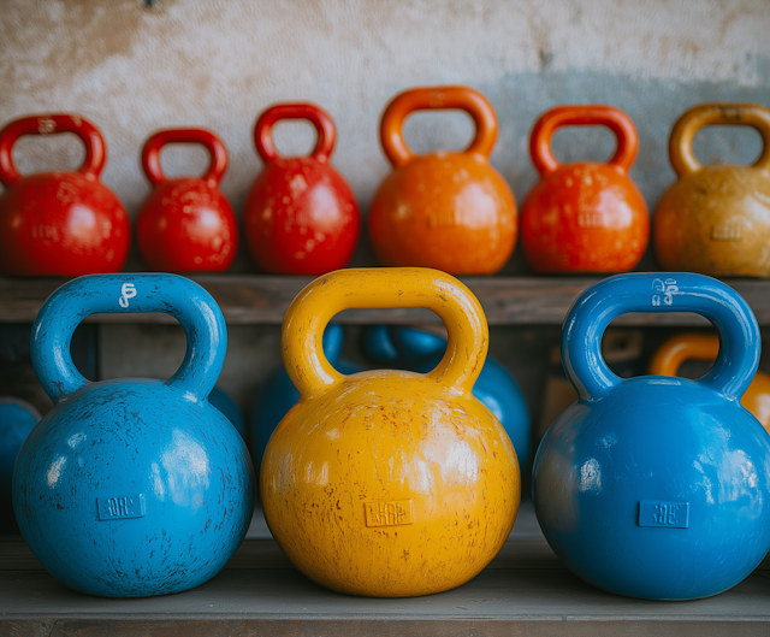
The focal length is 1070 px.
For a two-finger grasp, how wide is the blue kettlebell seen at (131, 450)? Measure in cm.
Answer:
about 18.8 cm
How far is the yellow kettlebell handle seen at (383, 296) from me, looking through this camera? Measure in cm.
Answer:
about 93.0 cm
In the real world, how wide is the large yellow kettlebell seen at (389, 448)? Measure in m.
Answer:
about 0.205 m
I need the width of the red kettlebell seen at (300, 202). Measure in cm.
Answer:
about 13.6 cm
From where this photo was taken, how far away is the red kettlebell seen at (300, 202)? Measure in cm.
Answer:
about 132.0 cm
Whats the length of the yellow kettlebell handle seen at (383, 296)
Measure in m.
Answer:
about 0.174 m
